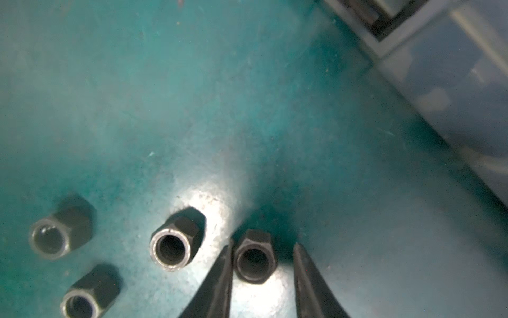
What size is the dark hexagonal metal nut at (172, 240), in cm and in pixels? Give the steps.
Physical size ≈ 2.2 cm
Endpoints: (159, 228), (192, 259)
Apparent size = √((192 - 159)² + (259 - 228)²) = 45 px
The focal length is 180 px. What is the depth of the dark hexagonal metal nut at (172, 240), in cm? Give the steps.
Distance = focal length · physical size / apparent size = 180 · 2.2 / 45 = 8.8 cm
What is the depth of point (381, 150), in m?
0.093
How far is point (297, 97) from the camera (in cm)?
9.2
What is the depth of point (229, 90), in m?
0.093
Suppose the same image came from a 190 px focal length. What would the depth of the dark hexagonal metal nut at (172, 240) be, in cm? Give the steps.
Distance = focal length · physical size / apparent size = 190 · 2.2 / 45 = 9.3 cm
